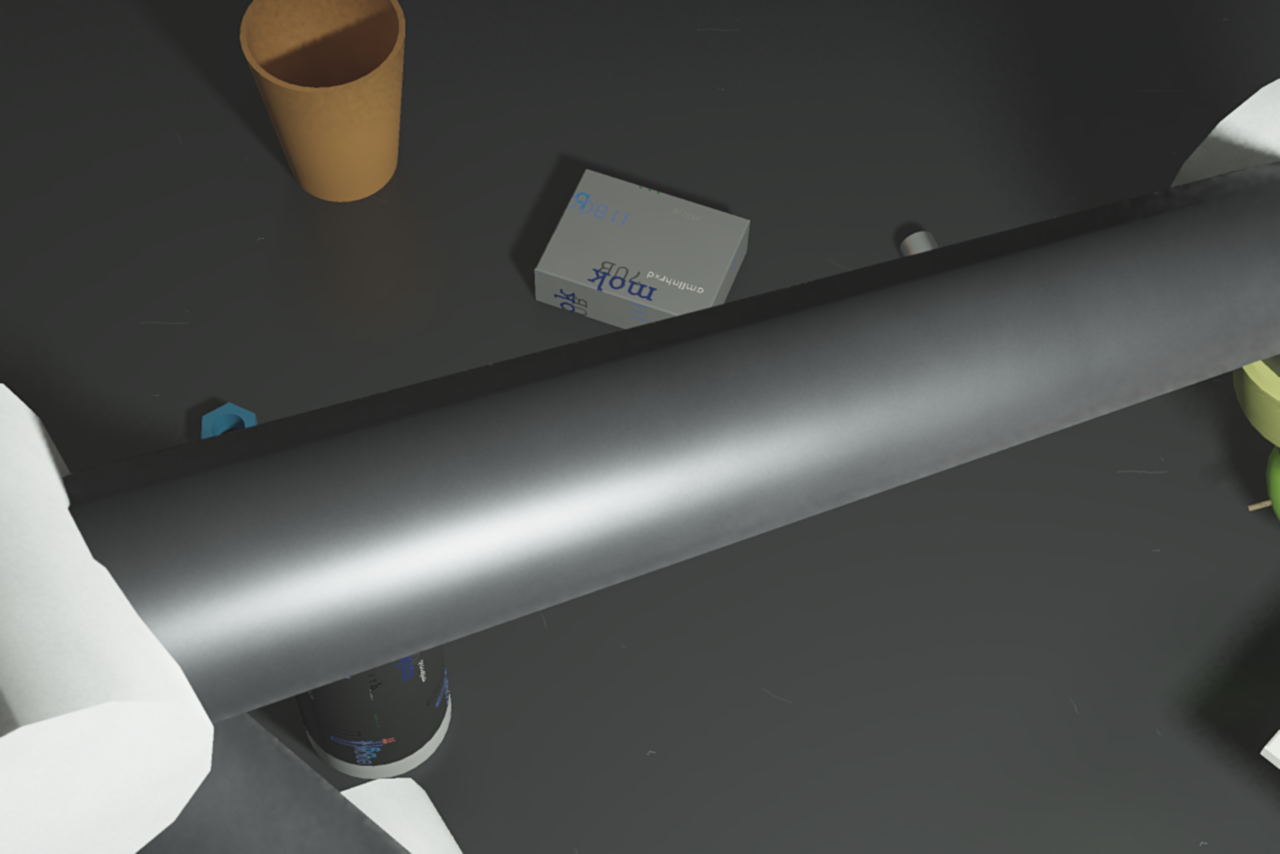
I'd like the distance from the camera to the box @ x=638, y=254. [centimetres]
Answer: approx. 105.0 centimetres
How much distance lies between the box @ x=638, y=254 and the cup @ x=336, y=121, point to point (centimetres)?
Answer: approx. 16.5 centimetres
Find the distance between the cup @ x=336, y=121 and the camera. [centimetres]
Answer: approx. 103.1 centimetres
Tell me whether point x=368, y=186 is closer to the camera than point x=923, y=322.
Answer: no
